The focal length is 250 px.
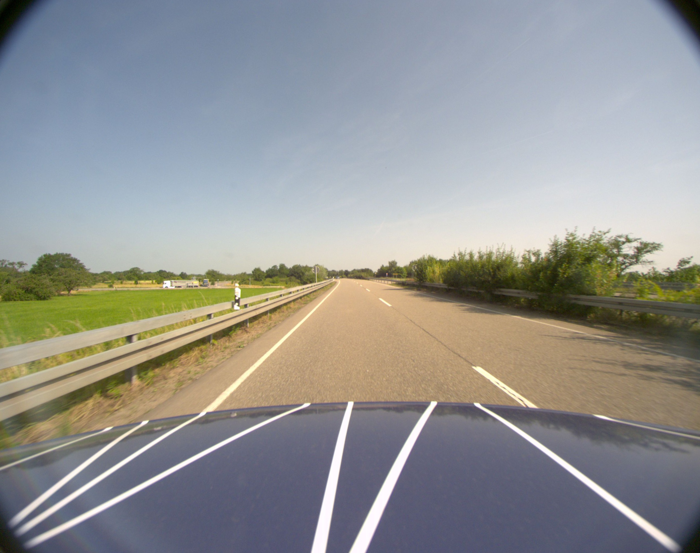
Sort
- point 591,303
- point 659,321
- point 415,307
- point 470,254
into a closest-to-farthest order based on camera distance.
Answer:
point 659,321, point 591,303, point 415,307, point 470,254

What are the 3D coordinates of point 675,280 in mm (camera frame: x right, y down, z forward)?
(25752, 77, 19508)

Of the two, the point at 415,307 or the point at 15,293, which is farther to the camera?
the point at 15,293

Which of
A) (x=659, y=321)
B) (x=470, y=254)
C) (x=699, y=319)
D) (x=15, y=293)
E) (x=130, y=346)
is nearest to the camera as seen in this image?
(x=130, y=346)

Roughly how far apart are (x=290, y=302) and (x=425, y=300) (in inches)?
316

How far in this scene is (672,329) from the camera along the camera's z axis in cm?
576

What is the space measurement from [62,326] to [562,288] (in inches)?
1844

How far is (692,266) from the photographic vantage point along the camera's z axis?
64.1 ft

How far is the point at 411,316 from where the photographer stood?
9.44m

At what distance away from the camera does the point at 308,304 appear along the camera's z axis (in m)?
14.3

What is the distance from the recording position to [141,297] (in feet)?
230

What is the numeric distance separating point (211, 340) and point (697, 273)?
3256 centimetres

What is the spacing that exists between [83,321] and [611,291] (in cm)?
5002

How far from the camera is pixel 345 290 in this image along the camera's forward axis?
2591cm

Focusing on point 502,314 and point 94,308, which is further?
point 94,308

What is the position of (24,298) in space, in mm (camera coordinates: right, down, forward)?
(-85541, 4996, 64308)

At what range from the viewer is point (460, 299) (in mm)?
15513

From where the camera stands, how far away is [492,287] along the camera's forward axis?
12.0 meters

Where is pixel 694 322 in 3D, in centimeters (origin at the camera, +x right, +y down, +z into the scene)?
(721, 90, 516)

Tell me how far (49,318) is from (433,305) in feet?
170

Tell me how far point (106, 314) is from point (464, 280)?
172 feet

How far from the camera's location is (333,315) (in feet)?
34.2

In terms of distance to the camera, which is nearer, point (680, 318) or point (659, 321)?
point (680, 318)
